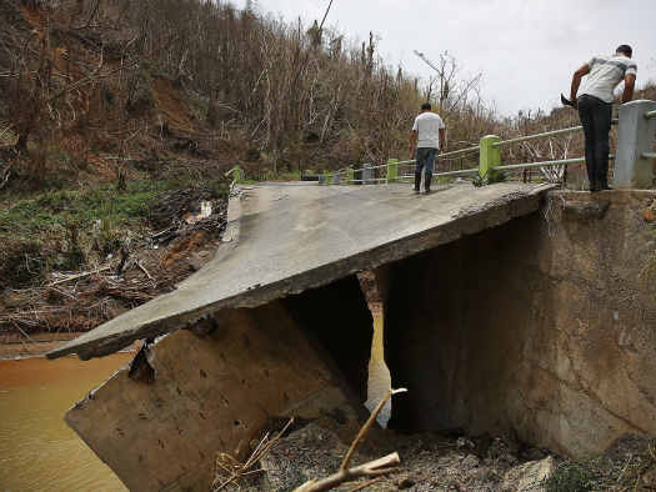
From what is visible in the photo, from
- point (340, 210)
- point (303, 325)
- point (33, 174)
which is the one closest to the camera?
point (303, 325)

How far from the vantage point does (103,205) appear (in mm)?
15422

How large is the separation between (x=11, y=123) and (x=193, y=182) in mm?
6032

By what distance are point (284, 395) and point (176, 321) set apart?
141 centimetres

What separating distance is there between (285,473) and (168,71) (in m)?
28.2

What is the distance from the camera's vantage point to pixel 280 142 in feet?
90.5

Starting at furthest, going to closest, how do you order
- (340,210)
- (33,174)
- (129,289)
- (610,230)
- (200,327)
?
(33,174), (129,289), (340,210), (200,327), (610,230)

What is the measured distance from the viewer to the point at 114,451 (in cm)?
438

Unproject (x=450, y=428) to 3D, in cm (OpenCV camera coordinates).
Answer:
(136, 204, 537)

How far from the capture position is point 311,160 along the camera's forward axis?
1091 inches

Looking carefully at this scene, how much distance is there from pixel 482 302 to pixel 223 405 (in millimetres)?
2750

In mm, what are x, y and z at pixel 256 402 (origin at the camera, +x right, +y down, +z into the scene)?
(-656, 1448, 4520)

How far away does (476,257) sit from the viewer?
5.20 m

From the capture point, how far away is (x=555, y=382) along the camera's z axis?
3.73 m

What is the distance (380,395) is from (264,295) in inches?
267

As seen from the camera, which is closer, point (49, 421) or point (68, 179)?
point (49, 421)

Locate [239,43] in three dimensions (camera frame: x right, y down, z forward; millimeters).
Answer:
(-5692, -13055, 31496)

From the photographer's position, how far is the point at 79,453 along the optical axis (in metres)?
7.00

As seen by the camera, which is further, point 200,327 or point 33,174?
point 33,174

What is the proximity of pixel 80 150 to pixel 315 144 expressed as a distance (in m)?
13.5

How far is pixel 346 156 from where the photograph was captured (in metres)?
27.7

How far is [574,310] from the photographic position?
11.6ft

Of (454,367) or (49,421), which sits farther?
(49,421)
